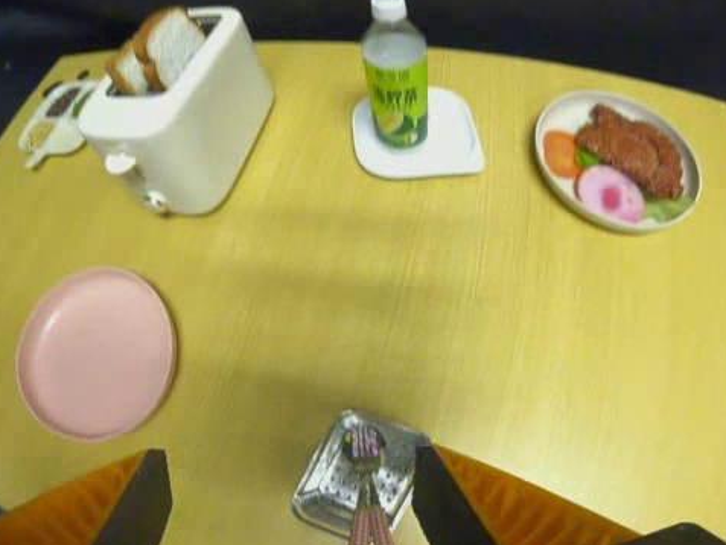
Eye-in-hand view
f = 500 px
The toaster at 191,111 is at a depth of 0.423 m.
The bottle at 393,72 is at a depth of 0.414 m.
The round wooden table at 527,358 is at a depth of 0.423 m.
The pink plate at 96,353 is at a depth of 0.468 m.
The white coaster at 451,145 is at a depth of 0.527 m.
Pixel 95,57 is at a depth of 0.749 m.
